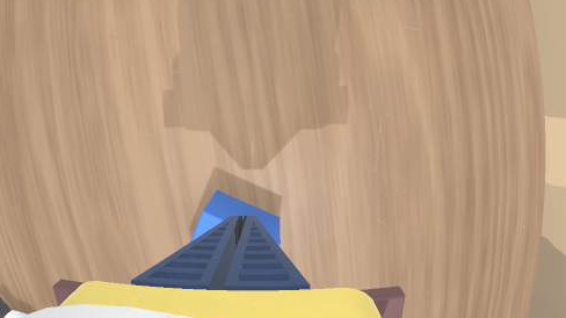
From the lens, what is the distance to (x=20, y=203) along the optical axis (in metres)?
0.221

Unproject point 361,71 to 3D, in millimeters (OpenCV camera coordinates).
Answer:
(50, -56, 210)

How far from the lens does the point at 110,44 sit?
0.667 ft

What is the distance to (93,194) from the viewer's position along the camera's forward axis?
22.1cm

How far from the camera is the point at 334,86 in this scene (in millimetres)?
211

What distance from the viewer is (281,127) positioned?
21.5 cm

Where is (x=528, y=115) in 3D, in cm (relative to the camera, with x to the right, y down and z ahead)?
(19.0, -3.2, 21.6)

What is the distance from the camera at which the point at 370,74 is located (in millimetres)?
210

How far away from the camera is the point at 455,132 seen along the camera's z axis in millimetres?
218

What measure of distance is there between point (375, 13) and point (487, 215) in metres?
0.170

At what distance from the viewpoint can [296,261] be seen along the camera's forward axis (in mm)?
231

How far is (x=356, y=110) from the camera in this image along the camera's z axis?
0.214m

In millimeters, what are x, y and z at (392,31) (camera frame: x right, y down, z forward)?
(72, -82, 206)
